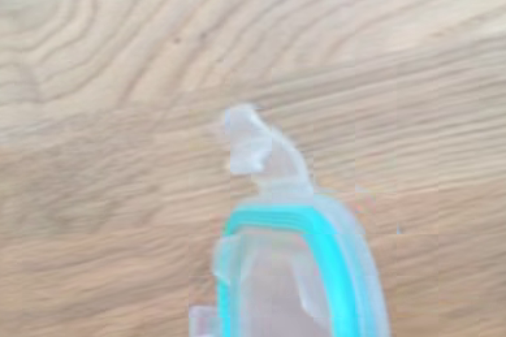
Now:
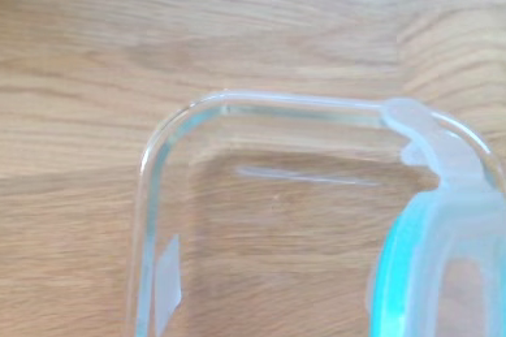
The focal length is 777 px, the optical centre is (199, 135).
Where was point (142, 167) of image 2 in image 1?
out of view
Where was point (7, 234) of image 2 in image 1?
out of view
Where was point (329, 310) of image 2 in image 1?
out of view
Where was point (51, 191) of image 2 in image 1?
out of view
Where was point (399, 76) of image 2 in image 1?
out of view
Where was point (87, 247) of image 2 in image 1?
out of view
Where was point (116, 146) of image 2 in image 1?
out of view
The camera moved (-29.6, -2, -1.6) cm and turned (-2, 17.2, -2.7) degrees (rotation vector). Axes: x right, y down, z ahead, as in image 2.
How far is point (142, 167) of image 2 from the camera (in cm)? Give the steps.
In image 1: out of view, so can't triangulate
Depth by eye ≈ 32.7 cm
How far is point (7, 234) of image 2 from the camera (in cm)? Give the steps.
In image 1: out of view, so can't triangulate
Depth by eye ≈ 33.0 cm
